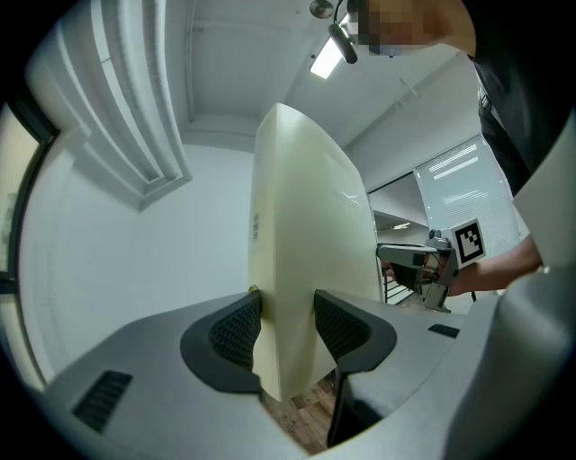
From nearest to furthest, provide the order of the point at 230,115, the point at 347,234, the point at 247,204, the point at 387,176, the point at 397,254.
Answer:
the point at 347,234
the point at 397,254
the point at 247,204
the point at 230,115
the point at 387,176

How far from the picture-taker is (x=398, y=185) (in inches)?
129.99

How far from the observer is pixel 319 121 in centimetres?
217.0

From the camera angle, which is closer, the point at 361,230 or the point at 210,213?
the point at 361,230

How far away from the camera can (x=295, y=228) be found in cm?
12.2

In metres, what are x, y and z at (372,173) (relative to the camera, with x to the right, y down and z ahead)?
(1.769, -1.137, 2.492)

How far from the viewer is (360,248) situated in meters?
0.174

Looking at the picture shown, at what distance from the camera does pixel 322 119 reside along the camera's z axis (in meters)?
2.133

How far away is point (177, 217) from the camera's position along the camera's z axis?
1216 mm

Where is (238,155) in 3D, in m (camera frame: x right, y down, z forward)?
(-0.670, -0.961, 1.633)

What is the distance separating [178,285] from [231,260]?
603 millimetres

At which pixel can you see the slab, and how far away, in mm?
[302, 269], 116 mm

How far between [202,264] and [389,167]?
3.353 metres

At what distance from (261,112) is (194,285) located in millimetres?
2698

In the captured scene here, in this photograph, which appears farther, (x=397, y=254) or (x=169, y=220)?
(x=169, y=220)

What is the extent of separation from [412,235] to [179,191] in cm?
630.4

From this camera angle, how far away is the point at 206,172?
143.5 cm

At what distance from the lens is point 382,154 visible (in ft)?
7.257
